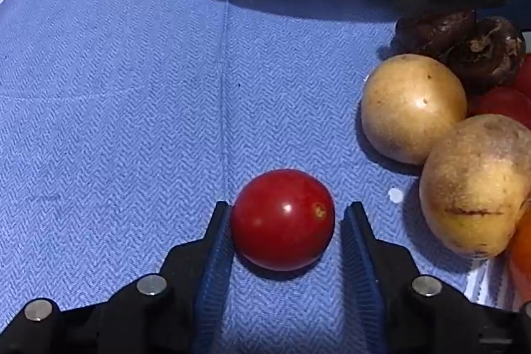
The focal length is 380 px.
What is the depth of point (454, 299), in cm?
7.0
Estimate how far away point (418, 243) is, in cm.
12.3
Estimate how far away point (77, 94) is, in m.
0.169
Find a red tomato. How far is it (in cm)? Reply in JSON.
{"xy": [283, 219], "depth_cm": 10.5}
